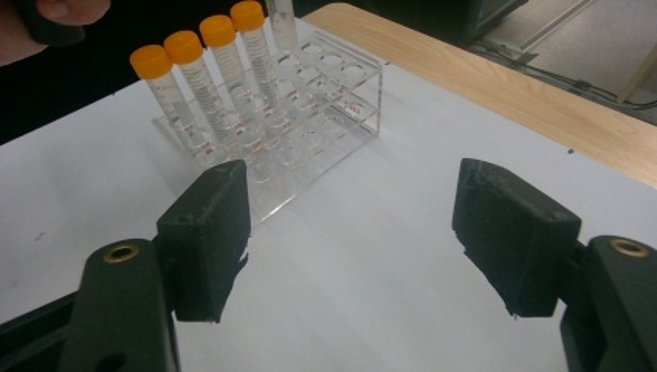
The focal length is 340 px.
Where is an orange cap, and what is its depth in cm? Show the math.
Location: (151, 64)
Edges: (143, 46), (158, 76)
Apparent size = sqrt((158 - 143)^2 + (76 - 46)^2) = 34 px
True size: about 2.1 cm
Depth = focal length * true size / apparent size = 340 * 2.1 / 34 = 21.0 cm
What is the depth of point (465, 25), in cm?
135.3
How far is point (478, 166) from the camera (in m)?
0.094
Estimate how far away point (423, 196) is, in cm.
26.3
